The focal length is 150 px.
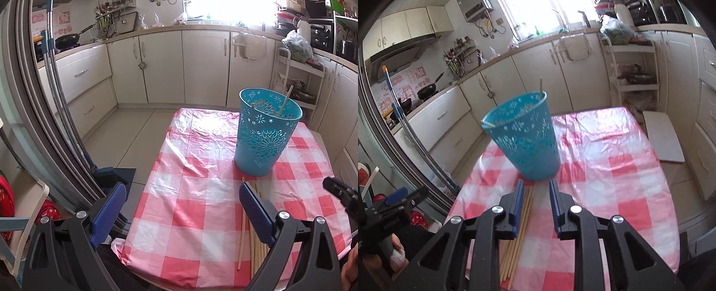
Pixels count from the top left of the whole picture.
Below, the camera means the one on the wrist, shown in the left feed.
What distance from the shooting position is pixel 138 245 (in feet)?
0.650

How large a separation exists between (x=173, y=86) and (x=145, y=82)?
0.271 metres

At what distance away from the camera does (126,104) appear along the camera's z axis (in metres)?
1.467

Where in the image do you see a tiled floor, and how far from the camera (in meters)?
(130, 130), 1.203 meters

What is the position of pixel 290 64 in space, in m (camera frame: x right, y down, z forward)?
(0.708, -0.513, 0.645)

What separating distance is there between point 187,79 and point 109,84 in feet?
2.524

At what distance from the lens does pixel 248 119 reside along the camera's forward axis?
0.231m

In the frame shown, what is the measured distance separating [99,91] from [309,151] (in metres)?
1.479

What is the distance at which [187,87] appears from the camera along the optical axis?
3.983 ft

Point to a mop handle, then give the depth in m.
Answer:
[64, 101], 0.381 m

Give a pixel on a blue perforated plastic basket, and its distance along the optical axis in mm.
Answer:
[267, 135], 215 mm

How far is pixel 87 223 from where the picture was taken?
0.211 feet

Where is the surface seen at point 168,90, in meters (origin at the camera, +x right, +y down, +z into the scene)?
(-0.099, -0.497, 1.271)

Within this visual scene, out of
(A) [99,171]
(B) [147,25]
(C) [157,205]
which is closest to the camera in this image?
(C) [157,205]

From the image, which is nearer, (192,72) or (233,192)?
(233,192)

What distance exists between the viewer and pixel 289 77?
84.9cm

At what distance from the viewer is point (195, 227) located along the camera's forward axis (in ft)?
0.735

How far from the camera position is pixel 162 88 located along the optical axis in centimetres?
126.6

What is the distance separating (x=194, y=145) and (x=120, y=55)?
1.224 metres

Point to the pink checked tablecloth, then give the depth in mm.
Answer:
(194, 203), 261 mm

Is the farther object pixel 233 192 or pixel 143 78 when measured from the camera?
pixel 143 78
